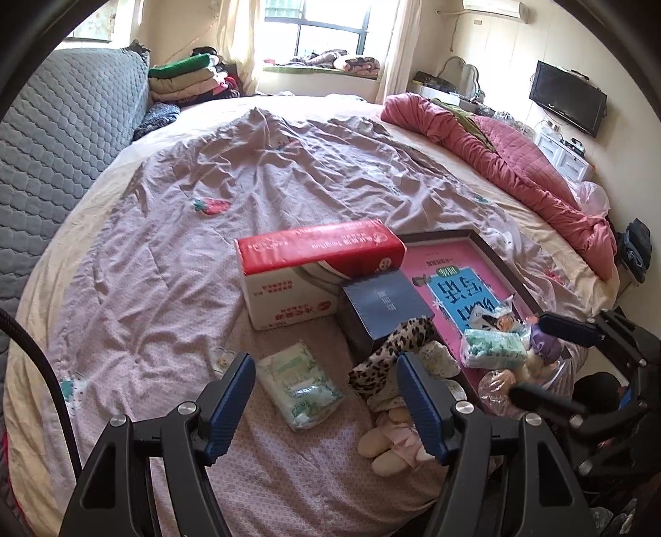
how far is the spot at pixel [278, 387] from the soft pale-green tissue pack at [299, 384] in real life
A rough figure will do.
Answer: about 2 centimetres
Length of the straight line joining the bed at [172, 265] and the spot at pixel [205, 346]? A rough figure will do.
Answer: about 15 centimetres
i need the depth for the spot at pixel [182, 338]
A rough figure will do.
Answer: about 24 centimetres
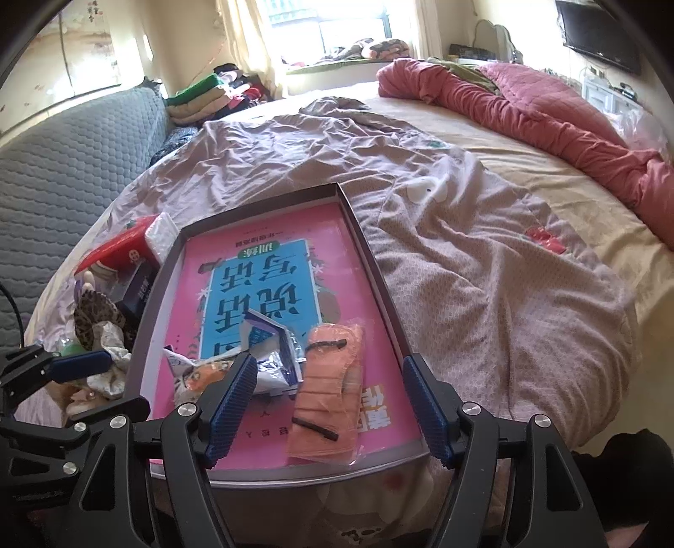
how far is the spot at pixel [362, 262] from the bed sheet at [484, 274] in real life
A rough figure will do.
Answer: about 12 centimetres
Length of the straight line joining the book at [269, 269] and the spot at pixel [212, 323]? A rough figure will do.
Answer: about 8 centimetres
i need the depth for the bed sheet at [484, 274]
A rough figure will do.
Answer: about 20 centimetres
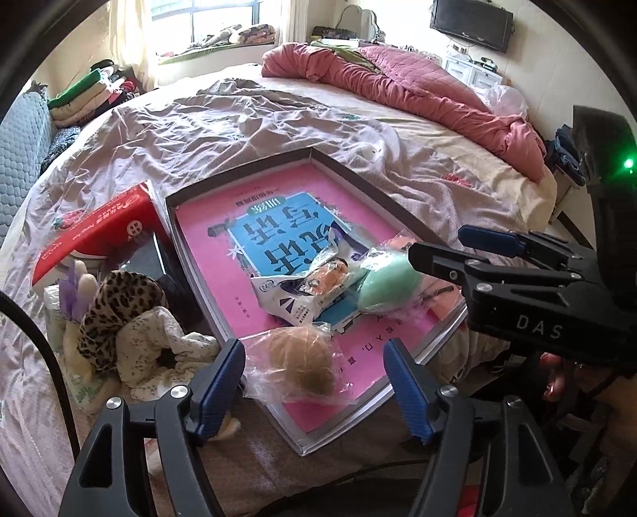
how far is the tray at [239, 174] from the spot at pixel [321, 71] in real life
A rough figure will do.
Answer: about 84 centimetres
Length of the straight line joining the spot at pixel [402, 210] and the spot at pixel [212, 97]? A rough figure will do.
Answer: about 71 centimetres
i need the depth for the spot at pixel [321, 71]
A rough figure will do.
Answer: about 74 centimetres
